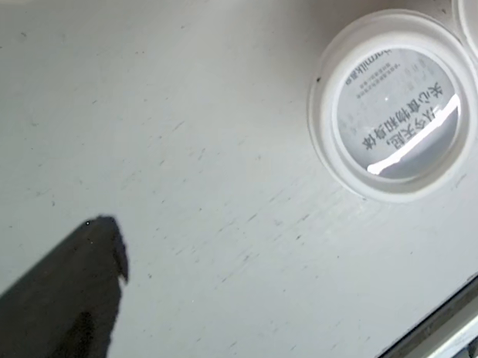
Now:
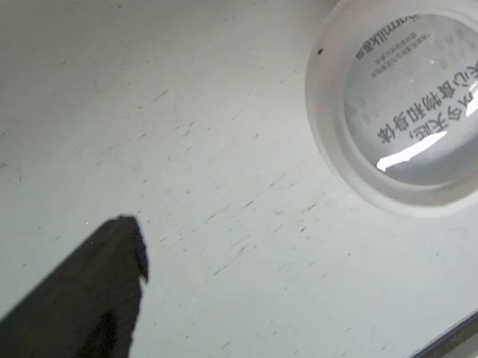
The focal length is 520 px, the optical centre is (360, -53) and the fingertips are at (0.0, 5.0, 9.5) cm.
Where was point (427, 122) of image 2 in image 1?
[400, 131]
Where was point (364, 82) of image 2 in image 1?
[351, 102]
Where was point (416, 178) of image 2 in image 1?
[392, 174]
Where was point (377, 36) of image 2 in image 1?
[361, 66]
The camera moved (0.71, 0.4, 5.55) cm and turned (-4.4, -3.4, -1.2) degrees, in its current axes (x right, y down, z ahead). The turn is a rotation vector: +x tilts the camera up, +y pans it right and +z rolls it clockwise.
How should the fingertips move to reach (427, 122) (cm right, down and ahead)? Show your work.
Same point in image 1: (400, 131)
Lens distortion: small, but non-square pixels can throw off triangulation
Depth by eye ≈ 16.2 cm
Right of the camera ≈ 2.1 cm
Down from the camera ≈ 5.1 cm
Offset = (right, down, depth) − fingertips = (2.1, 5.1, 16.2) − (0.0, 5.0, 9.5) = (2.1, 0.1, 6.7) cm
If I closed now, would that point be between the fingertips? no
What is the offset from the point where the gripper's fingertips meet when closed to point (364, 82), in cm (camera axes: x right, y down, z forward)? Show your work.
Same point in image 1: (351, 102)
Lens distortion: small, but non-square pixels can throw off triangulation
Depth by eye ≈ 15.6 cm
Right of the camera ≈ 0.1 cm
Down from the camera ≈ 3.8 cm
Offset = (right, down, depth) − fingertips = (0.1, 3.8, 15.6) − (0.0, 5.0, 9.5) = (0.1, -1.2, 6.1) cm
If I closed now, would that point be between the fingertips? no
